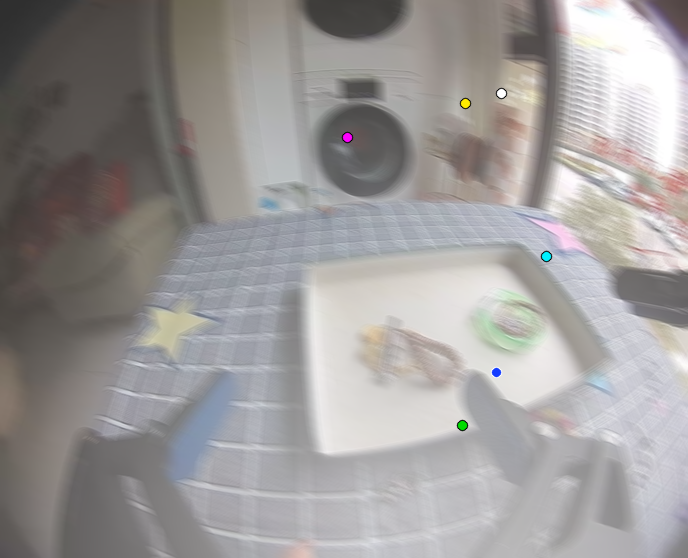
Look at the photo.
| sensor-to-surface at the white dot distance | 91 cm |
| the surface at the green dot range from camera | 18 cm |
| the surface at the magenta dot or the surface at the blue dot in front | The surface at the blue dot |
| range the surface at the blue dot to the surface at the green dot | 6 cm |
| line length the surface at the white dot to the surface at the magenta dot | 83 cm |
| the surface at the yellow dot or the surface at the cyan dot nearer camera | The surface at the cyan dot |
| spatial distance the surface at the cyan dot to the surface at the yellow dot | 127 cm |
